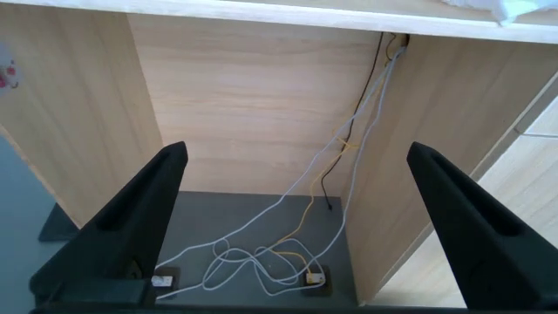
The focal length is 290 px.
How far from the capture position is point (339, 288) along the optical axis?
3.533 feet

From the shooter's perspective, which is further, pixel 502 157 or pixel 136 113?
pixel 136 113

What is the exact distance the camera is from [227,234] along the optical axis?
1.169 m

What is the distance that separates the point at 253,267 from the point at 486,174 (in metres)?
0.832

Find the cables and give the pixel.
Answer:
[261,261]

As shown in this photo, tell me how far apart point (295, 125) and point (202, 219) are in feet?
1.778

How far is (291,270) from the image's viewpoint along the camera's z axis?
1.097 meters

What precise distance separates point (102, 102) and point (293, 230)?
31.79 inches

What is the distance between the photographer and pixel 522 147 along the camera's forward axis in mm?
439

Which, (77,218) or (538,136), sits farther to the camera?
(77,218)

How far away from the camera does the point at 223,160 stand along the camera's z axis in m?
1.160

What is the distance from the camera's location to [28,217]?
112.6 cm

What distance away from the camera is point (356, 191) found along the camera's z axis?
110.6cm

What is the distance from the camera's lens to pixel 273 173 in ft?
3.966

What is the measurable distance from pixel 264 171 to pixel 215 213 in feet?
0.881

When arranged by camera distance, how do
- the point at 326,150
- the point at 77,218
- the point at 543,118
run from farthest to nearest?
the point at 326,150, the point at 77,218, the point at 543,118

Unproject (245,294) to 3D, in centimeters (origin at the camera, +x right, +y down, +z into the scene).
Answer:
(-12.0, 45.4, 103.9)

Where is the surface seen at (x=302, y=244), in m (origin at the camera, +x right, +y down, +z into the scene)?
(0.088, 0.313, 1.159)
